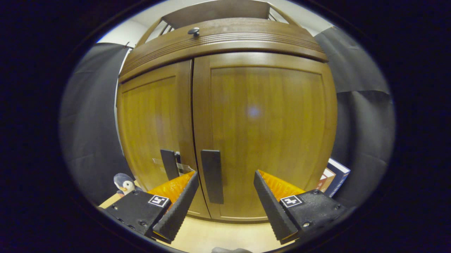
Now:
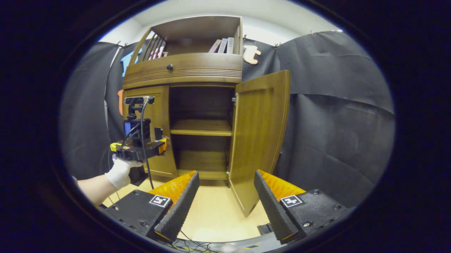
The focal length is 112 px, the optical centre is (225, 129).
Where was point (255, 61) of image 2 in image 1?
hidden
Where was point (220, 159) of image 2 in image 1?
hidden
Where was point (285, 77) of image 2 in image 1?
moved
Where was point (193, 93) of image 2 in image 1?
hidden
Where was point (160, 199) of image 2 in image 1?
on the gripper
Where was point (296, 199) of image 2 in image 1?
on the gripper
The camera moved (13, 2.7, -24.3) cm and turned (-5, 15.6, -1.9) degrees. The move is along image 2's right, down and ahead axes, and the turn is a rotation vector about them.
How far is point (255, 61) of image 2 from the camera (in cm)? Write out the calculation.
Same point in image 1: hidden, so can't triangulate
Depth: about 89.7 cm
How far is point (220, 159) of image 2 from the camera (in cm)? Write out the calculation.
Same point in image 1: hidden, so can't triangulate
Depth: about 74.3 cm
